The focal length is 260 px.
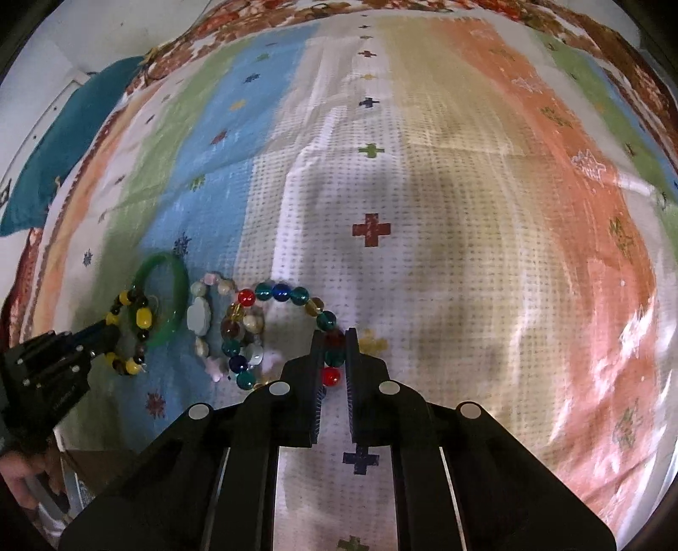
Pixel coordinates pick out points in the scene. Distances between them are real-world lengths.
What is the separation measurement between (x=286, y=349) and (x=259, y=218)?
8.1 cm

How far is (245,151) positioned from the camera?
181 millimetres

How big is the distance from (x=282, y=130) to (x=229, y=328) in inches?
6.01

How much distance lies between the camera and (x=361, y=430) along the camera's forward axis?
65 millimetres

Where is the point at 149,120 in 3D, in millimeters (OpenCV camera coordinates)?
(-298, -248, 274)

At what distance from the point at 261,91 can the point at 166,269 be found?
0.203 metres

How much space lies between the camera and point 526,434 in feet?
0.285

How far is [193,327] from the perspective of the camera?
0.448 feet

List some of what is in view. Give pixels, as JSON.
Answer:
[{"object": "pale stone bracelet", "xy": [204, 318]}, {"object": "glass-bead bracelet", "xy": [293, 305]}]

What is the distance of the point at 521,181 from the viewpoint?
12.6 centimetres

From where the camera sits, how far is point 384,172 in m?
0.144

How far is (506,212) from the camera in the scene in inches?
4.78

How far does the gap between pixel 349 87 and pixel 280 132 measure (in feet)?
0.250

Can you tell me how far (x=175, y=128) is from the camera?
238 mm

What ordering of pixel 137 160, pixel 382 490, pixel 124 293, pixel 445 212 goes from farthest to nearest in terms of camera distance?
1. pixel 137 160
2. pixel 124 293
3. pixel 445 212
4. pixel 382 490

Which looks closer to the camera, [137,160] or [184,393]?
[184,393]

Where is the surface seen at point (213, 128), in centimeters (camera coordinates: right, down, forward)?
(-12.7, -15.1, 21.1)

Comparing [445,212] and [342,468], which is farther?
[445,212]
